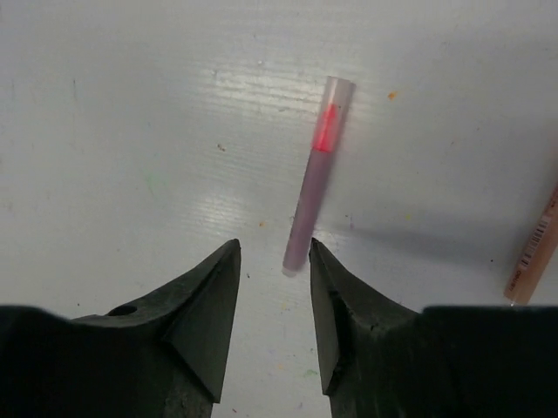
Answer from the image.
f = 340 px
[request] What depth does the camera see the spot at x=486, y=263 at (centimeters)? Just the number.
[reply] 18.3
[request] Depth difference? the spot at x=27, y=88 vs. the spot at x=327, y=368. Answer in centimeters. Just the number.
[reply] 16.9
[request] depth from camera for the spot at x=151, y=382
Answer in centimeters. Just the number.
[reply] 6.1
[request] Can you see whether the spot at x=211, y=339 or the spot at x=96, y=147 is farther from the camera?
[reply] spot at x=96, y=147
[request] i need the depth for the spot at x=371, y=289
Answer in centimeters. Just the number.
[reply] 9.5
